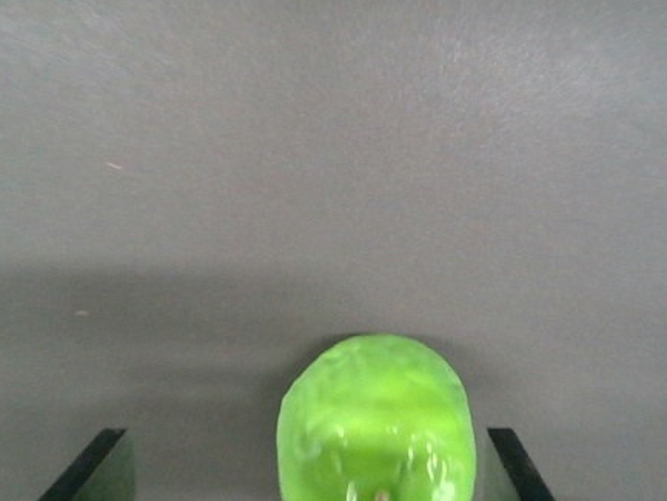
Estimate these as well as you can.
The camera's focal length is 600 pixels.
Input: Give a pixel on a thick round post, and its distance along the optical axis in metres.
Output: Thick round post not visible.
Input: the depth at the point at (507, 159) in metres? Number only.
Output: 0.243
Input: Find the apple and give the pixel.
Output: (378, 453)
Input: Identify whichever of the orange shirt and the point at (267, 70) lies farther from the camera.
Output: Not in view.
